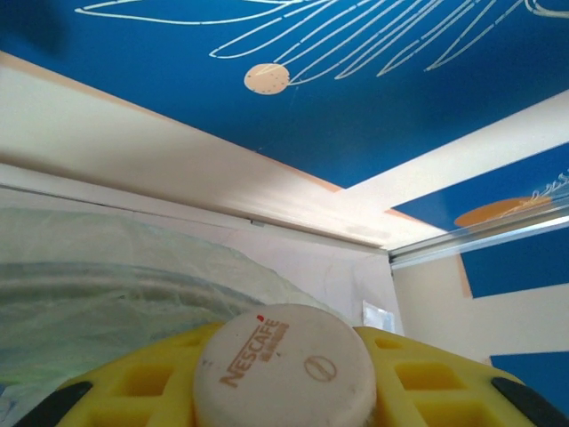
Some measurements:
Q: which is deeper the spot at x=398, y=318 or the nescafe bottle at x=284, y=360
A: spot at x=398, y=318
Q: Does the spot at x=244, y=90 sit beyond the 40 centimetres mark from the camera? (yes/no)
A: no
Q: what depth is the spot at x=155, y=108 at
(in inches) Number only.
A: 11.4
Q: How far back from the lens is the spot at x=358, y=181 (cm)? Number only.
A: 46.4
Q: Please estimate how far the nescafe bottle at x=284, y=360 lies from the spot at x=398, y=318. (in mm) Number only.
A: 728
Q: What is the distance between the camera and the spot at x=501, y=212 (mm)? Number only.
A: 653
